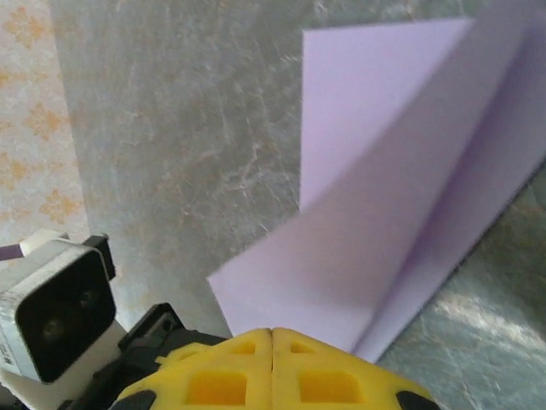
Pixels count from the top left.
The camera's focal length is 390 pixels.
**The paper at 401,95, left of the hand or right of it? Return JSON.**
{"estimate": "right"}

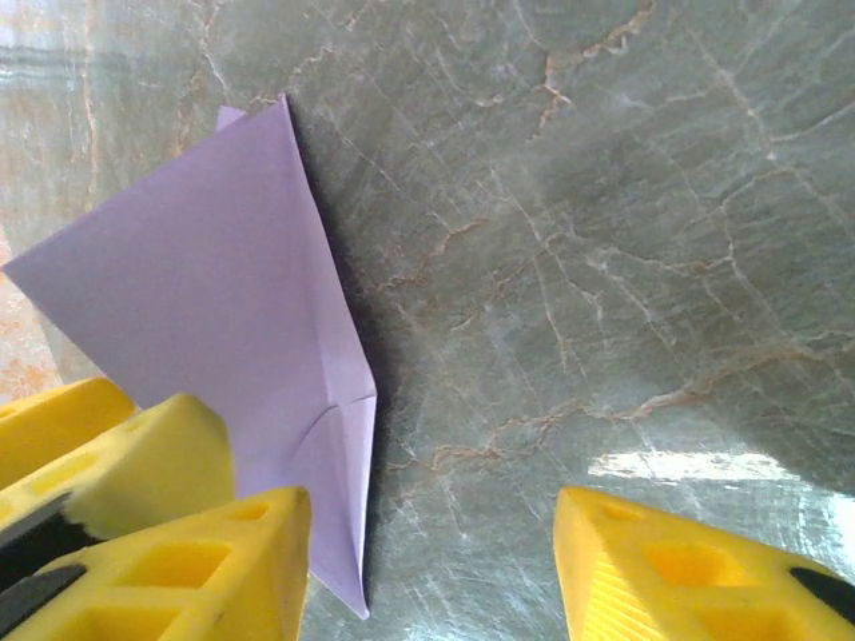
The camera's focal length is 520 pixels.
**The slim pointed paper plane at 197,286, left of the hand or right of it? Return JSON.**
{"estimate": "left"}

